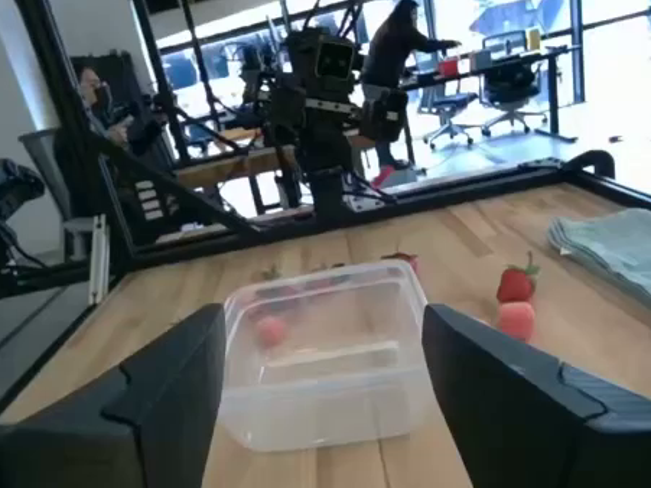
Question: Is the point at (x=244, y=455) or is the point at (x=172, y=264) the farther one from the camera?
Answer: the point at (x=172, y=264)

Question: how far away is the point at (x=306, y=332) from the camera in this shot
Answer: 46.2 centimeters

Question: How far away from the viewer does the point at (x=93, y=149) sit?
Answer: 71.2 centimeters

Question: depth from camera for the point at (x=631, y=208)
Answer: 62.6 centimeters

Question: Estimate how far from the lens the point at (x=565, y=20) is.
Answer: 414.7 centimeters

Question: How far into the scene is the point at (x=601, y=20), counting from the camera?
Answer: 415.4 centimeters

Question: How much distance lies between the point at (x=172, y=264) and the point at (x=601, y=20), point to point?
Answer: 469.3 centimeters

